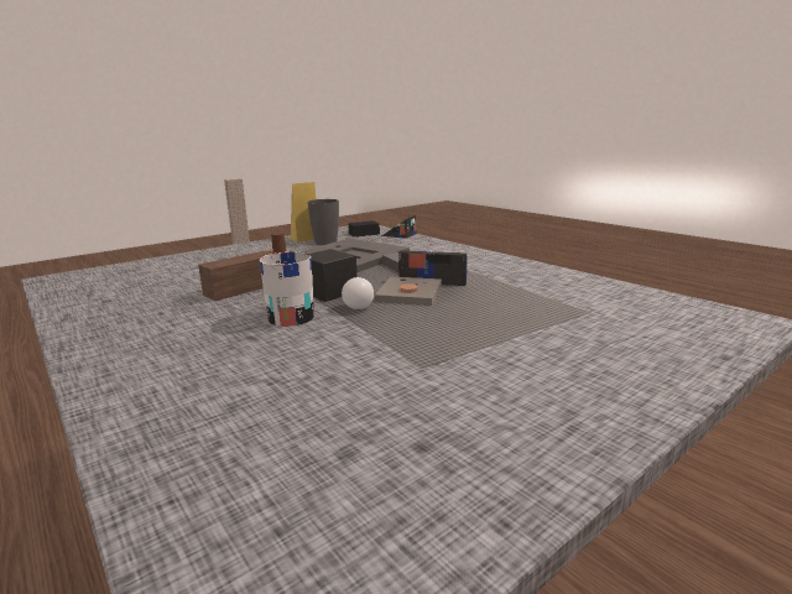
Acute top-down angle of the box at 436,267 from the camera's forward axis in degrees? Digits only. 76
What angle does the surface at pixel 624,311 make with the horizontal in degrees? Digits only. 0
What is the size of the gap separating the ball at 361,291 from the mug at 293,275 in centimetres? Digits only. 5
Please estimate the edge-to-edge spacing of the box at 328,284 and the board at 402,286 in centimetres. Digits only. 5
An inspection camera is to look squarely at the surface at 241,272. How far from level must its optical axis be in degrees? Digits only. 0
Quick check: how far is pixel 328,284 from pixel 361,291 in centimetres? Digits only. 10
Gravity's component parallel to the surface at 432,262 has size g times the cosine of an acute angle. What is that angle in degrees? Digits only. 0
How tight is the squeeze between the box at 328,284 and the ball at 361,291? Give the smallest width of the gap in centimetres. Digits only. 4
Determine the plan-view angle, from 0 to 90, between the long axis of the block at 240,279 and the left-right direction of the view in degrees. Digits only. 45
